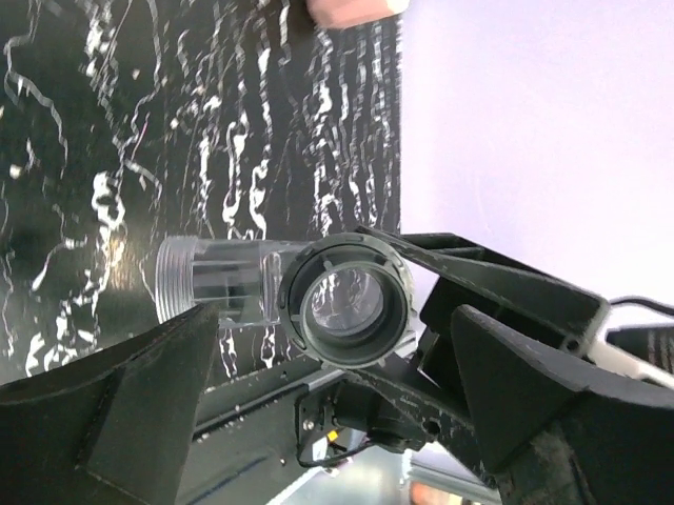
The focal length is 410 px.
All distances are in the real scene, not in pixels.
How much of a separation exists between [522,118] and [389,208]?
286 mm

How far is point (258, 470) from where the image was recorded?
1.530 ft

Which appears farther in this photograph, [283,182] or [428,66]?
[428,66]

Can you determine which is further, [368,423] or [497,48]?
[497,48]

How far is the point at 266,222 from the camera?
47.5 centimetres

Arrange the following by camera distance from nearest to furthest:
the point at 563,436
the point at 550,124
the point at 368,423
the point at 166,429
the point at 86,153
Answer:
the point at 563,436 → the point at 166,429 → the point at 86,153 → the point at 368,423 → the point at 550,124

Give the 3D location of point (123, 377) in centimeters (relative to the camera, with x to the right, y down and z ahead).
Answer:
(-4.4, 2.5, 8.3)

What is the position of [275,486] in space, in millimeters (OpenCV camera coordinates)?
(-76, 277, 490)

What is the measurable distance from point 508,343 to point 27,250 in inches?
12.06

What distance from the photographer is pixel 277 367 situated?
0.504 meters

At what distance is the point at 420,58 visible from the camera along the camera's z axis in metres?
0.829

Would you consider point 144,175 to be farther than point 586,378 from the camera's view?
Yes

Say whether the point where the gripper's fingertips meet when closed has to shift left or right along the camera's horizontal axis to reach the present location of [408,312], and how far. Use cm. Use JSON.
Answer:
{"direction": "right", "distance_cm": 3.4}

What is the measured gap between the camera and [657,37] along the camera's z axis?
625 mm

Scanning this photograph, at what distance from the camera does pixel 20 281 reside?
0.271 m

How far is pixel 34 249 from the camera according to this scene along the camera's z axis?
278mm

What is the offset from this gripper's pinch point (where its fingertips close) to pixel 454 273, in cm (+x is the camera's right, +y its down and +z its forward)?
(6.0, -1.1, 5.8)

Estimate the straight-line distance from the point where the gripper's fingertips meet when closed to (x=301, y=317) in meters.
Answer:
0.036

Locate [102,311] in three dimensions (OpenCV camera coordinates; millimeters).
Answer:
(-184, 43, 318)

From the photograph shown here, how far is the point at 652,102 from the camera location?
2.065 ft

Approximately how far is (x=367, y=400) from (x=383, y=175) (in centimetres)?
38.5

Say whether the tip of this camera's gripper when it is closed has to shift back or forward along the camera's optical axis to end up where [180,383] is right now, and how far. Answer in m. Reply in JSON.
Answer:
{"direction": "back", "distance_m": 0.035}

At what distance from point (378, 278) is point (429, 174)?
66.8cm

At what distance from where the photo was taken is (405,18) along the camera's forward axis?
844 mm

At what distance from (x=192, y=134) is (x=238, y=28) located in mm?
138

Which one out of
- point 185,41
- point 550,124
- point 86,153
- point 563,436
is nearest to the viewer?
point 563,436

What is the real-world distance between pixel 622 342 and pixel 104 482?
26.9 centimetres
